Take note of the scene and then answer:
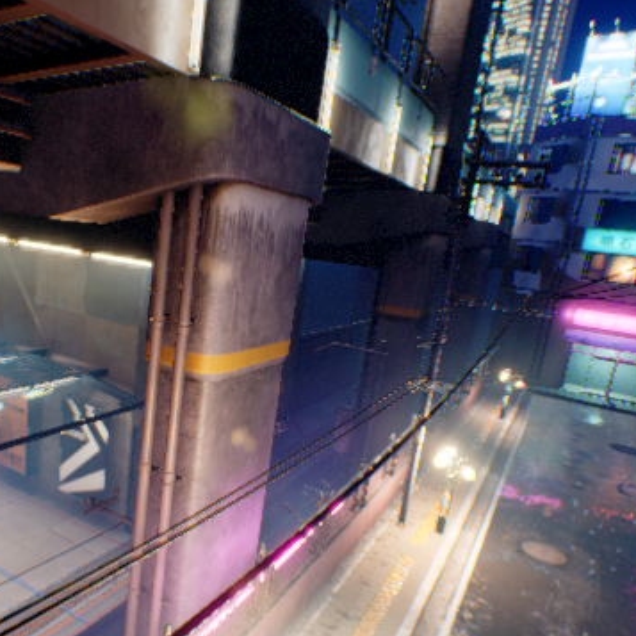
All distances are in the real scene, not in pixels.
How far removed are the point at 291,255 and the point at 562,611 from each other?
10.00m

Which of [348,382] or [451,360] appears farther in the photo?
[348,382]

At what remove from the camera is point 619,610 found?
13.8m

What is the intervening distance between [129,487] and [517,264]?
2918 cm

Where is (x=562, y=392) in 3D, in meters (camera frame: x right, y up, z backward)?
(14.39, -4.72, -36.92)

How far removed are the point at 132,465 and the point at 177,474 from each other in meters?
14.4

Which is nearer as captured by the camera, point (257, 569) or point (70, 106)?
point (257, 569)

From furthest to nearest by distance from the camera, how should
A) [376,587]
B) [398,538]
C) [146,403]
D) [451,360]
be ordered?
1. [451,360]
2. [398,538]
3. [376,587]
4. [146,403]

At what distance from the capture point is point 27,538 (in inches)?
830

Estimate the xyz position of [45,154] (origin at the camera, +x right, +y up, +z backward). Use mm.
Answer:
(-4802, 2861, -9643)

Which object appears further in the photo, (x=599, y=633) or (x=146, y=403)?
(x=599, y=633)

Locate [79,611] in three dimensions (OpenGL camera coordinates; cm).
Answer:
(-815, -1004, -1768)

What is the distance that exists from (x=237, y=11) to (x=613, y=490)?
20.5m

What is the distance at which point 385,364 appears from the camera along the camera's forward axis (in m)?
22.8

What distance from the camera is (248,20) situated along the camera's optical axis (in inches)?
343

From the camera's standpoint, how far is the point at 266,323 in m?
10.8

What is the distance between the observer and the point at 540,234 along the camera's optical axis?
3838cm

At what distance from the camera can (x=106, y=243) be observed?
36.4 ft

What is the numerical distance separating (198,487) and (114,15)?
288 inches

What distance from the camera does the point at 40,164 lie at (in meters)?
9.71

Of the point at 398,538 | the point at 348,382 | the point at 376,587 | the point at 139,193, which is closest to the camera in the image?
the point at 139,193

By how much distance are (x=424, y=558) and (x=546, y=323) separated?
2681 cm

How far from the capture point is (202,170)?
27.9ft
